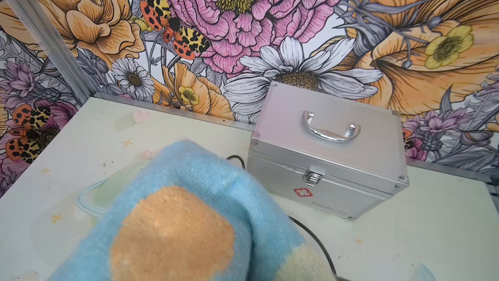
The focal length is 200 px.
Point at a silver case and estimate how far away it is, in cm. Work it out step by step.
Pixel: (359, 166)
Endpoints: (253, 133), (407, 175)
Size in the image = sqrt((407 - 253)**2 + (175 - 133)**2) = 160 px
Actual size ~ 25.5 cm
Depth = focal length * actual size / size in the image = 200 * 25.5 / 160 = 31.9 cm
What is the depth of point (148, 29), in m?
0.441
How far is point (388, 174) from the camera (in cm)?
31.4
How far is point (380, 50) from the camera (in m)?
0.369
